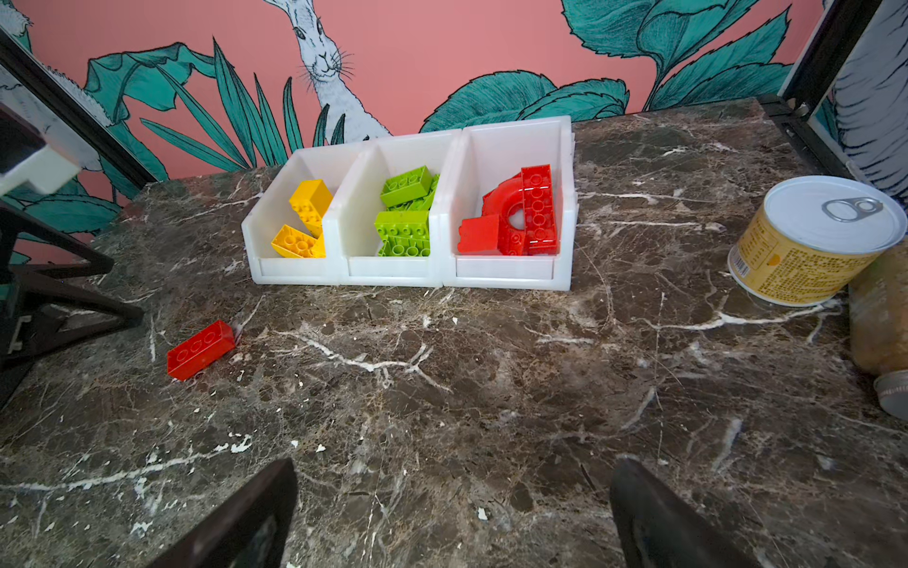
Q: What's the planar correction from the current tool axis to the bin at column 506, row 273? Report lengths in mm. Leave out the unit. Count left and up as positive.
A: [-51, -32]
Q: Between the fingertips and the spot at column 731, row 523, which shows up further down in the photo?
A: the spot at column 731, row 523
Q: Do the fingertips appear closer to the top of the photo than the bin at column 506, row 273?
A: no
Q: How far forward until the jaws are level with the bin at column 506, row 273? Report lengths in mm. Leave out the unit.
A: 214
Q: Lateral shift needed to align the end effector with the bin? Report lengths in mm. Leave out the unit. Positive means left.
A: -51
